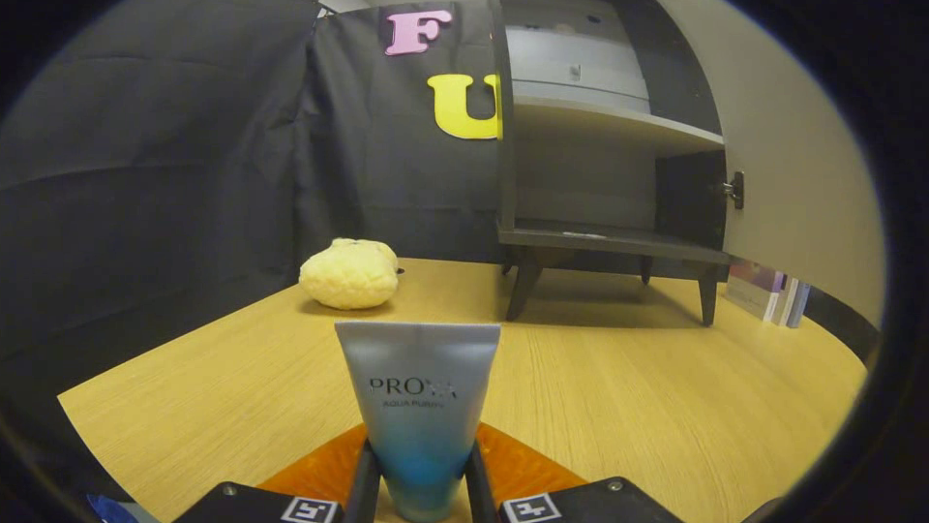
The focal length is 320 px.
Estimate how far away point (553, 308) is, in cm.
45.5
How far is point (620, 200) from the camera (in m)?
0.528
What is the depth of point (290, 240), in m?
0.893
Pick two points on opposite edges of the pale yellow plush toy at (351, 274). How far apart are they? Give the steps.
True span ≈ 13.4 cm
Opposite edges: (300, 271), (398, 278)
Span in the image = √((398 - 300)² + (278 - 271)²) = 98 px
